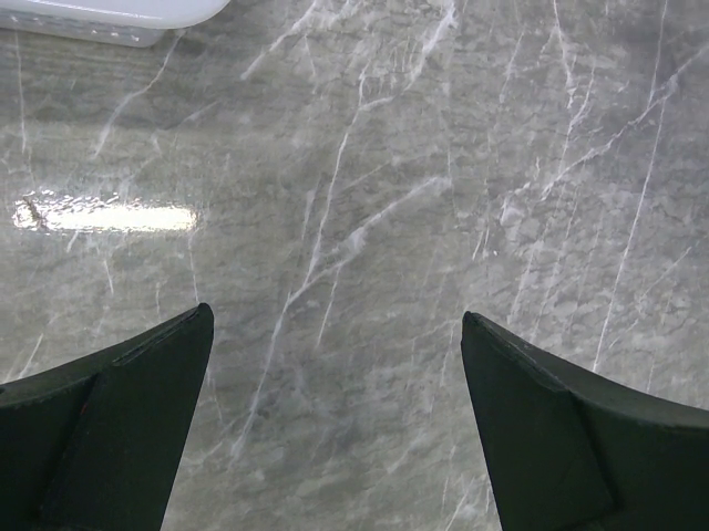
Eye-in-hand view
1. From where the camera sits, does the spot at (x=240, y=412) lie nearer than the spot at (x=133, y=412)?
nope
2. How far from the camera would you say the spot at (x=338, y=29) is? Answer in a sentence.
I'd say 30.6 centimeters.
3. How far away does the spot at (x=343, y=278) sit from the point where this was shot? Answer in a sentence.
It's roughly 30.6 centimeters from the lens.
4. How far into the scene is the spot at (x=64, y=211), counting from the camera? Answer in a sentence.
I'd estimate 24.6 centimeters.
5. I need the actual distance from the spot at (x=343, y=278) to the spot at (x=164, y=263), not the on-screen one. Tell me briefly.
Close to 11.7 centimeters.
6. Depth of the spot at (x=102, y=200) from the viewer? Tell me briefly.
Looks like 25.3 centimeters.
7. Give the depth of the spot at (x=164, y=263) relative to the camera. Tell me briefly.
Close to 26.4 centimeters.
